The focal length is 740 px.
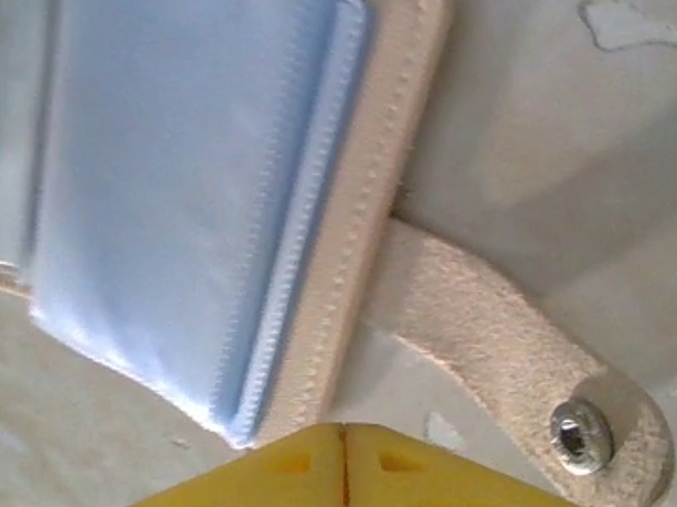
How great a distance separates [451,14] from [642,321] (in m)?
0.06

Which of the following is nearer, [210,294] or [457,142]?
[457,142]

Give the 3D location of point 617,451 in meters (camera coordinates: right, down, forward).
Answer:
(0.045, 0.032, 0.124)

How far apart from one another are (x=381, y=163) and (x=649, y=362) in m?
0.05

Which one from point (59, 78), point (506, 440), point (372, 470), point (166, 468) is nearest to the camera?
point (372, 470)

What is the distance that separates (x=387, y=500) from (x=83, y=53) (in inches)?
4.59

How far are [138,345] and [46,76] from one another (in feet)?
0.21

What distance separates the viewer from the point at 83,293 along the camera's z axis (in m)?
0.17

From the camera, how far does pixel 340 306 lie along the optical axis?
135 mm

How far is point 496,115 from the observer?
4.63 inches

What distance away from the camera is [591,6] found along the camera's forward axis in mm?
105

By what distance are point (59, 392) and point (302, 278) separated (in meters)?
0.10

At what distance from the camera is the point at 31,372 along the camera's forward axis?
201mm

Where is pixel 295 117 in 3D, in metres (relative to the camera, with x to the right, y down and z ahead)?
(-0.008, -0.024, 0.129)

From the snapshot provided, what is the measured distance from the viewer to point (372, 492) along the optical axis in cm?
7.5

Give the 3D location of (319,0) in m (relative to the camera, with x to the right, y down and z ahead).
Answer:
(-0.003, -0.043, 0.122)

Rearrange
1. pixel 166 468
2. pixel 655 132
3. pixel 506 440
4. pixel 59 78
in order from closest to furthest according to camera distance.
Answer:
pixel 655 132, pixel 506 440, pixel 59 78, pixel 166 468

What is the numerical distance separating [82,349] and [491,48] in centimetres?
11.4

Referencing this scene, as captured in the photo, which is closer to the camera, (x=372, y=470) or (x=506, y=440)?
(x=372, y=470)

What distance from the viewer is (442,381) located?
0.14m

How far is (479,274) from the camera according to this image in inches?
5.00

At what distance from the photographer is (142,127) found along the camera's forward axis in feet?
0.48
